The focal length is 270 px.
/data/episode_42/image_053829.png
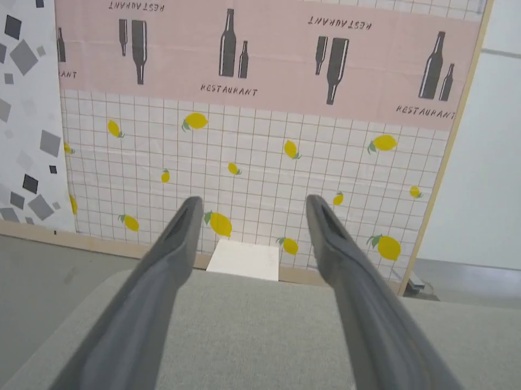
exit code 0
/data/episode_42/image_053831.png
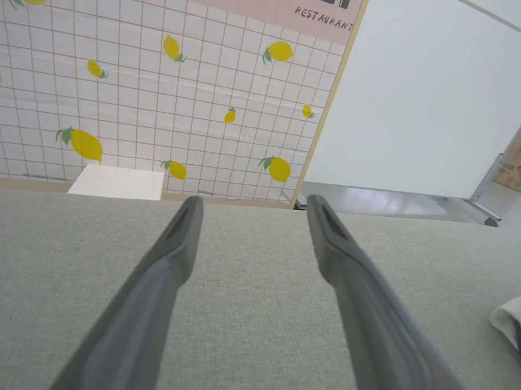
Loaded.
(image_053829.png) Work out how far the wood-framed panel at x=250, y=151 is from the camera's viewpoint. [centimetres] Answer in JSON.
{"value_cm": 87.0}
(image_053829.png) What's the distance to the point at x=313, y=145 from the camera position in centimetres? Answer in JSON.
{"value_cm": 85.6}
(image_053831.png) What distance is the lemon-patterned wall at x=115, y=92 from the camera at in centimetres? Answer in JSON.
{"value_cm": 66.8}
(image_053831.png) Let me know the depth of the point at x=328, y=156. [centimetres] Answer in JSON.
{"value_cm": 115.2}
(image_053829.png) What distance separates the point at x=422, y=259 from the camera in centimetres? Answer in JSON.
{"value_cm": 117.5}
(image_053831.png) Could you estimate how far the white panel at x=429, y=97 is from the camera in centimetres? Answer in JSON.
{"value_cm": 112.4}
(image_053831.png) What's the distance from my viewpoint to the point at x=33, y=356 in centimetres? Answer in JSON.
{"value_cm": 15.9}
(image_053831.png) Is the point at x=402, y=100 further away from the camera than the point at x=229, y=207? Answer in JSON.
{"value": true}
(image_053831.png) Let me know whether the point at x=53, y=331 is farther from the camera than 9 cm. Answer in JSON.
{"value": true}
